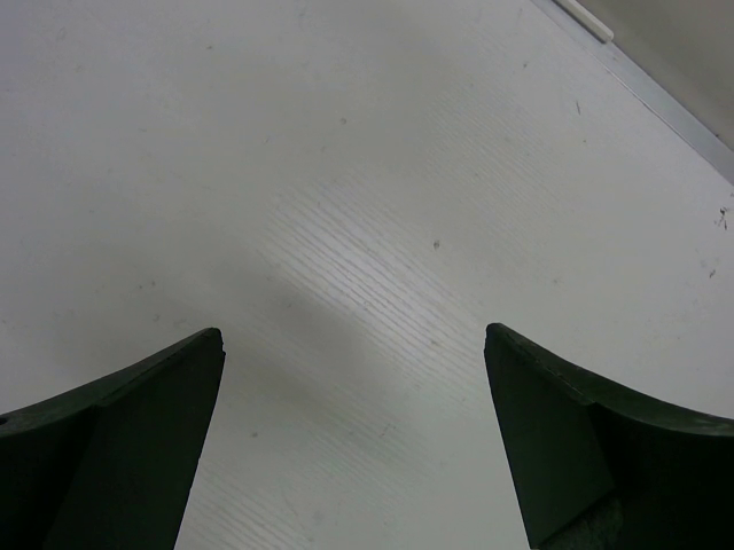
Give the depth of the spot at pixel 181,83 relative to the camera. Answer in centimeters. Its depth is about 25.8cm.
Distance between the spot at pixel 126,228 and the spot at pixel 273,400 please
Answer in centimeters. I'd say 12.7cm.
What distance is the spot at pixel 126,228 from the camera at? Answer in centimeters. 25.0cm from the camera.
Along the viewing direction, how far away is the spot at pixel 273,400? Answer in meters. It's about 0.260m away.
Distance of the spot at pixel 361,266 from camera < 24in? Yes.
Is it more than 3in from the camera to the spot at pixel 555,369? Yes.
